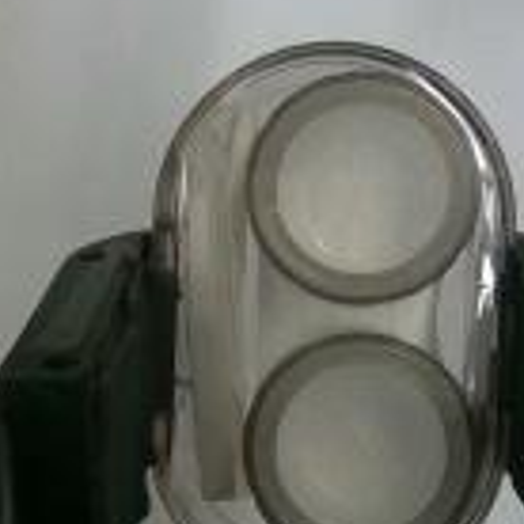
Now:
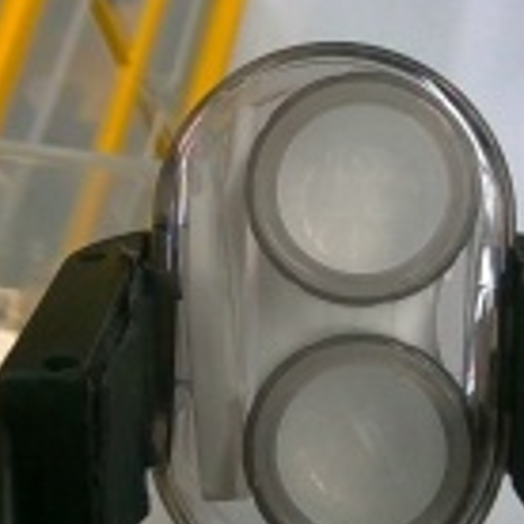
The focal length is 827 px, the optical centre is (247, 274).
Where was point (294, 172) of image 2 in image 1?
moved
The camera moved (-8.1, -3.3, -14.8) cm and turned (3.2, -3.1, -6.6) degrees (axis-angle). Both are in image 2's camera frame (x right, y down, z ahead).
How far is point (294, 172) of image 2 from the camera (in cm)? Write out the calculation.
Match in image 1: it moved, so can't triangulate
Estimated depth ≈ 8.5 cm
